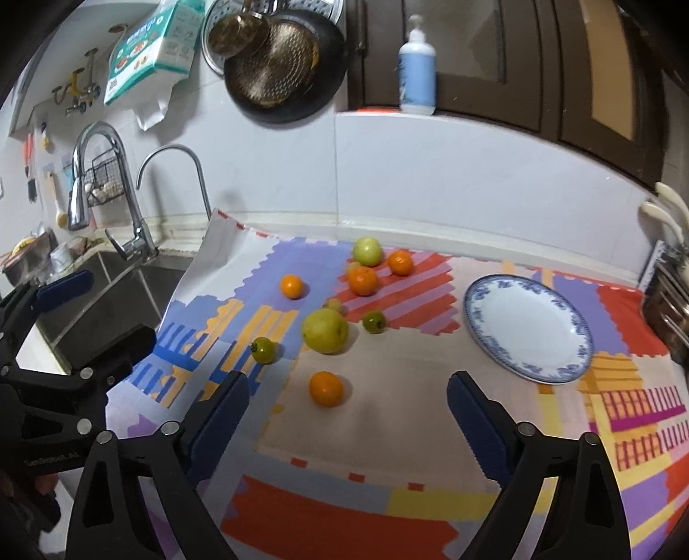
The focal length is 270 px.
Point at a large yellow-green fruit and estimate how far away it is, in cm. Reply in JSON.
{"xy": [324, 329], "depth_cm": 26.7}
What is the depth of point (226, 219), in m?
0.445
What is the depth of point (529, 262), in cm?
40.2
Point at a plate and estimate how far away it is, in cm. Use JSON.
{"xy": [525, 325], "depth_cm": 30.8}
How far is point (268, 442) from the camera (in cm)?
20.4
